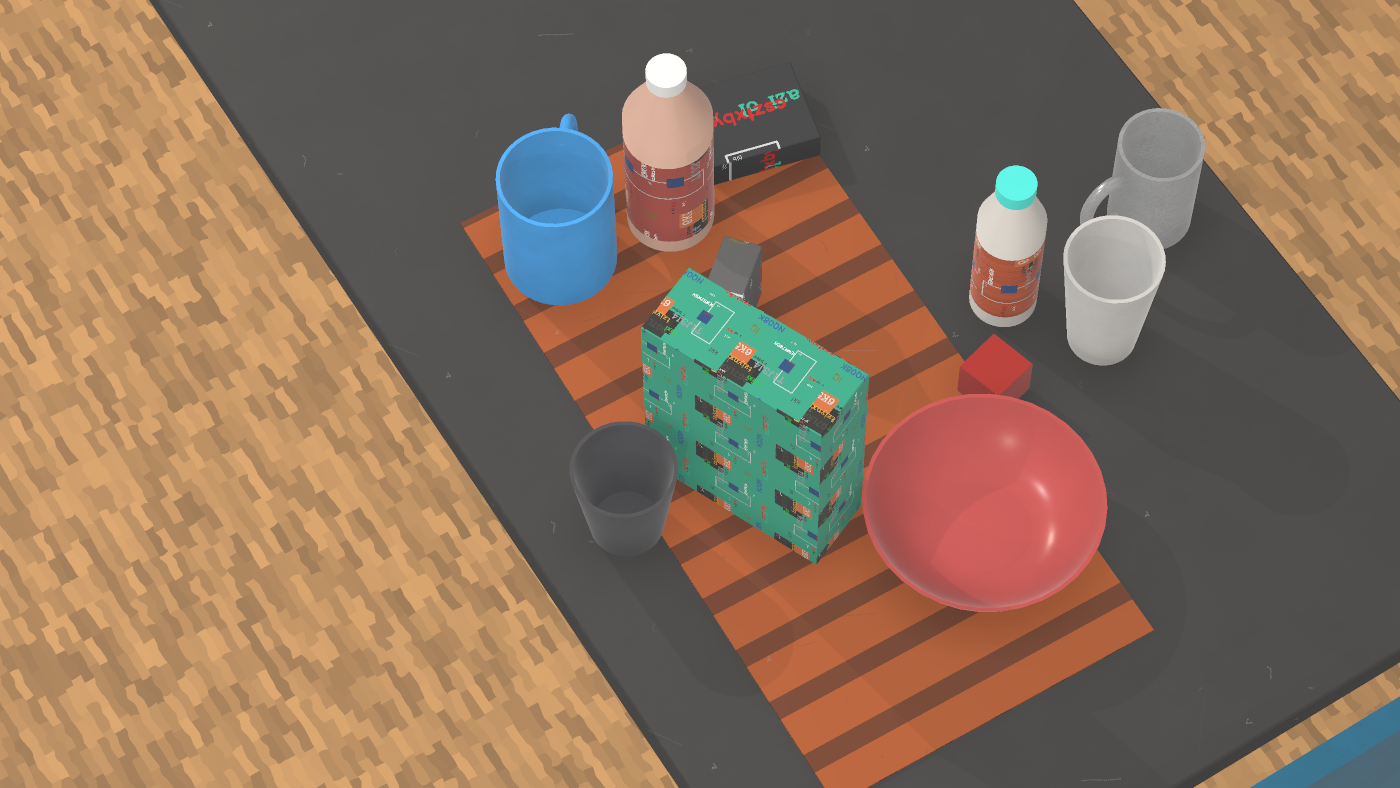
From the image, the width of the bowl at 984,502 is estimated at 0.2 metres.
